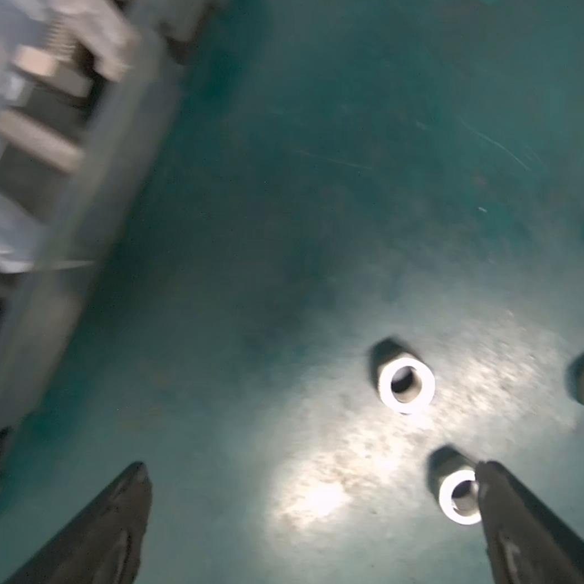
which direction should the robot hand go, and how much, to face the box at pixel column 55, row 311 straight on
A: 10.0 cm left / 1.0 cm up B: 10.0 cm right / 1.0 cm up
A
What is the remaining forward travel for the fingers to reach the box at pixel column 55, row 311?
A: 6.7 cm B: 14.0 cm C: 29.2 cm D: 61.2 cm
A
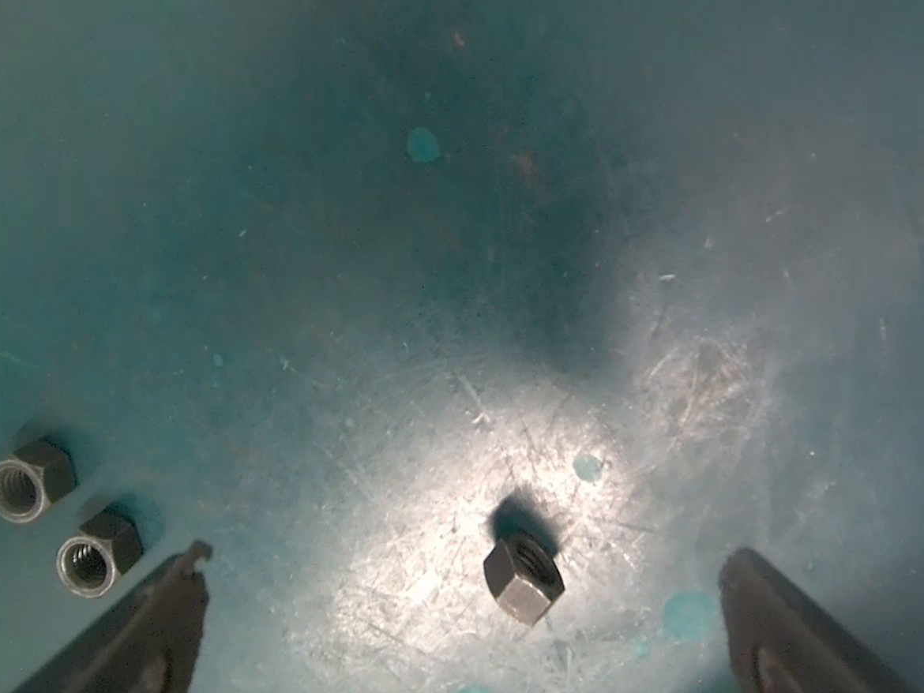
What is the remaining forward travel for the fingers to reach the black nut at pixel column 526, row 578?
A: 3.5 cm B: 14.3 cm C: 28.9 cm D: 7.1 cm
A
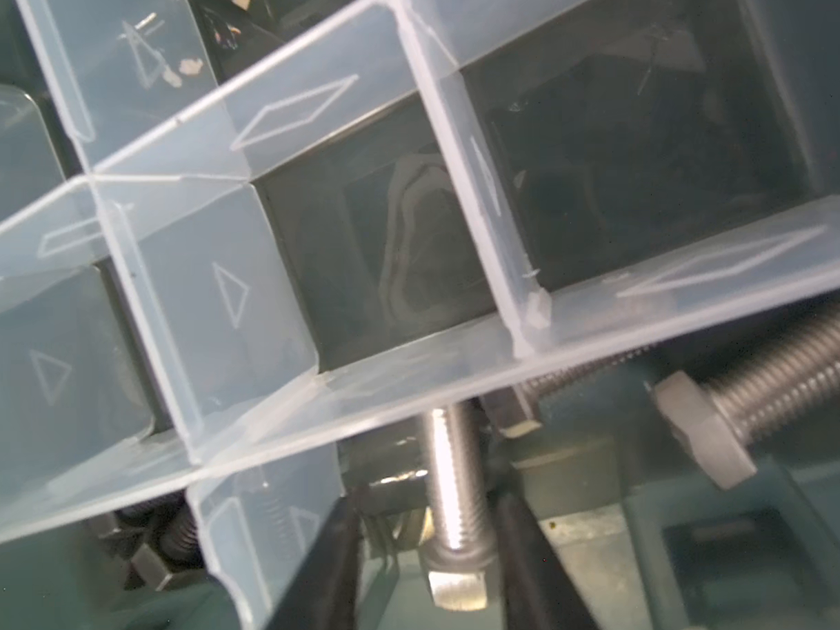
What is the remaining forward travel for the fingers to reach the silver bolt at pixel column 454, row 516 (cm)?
1.7 cm
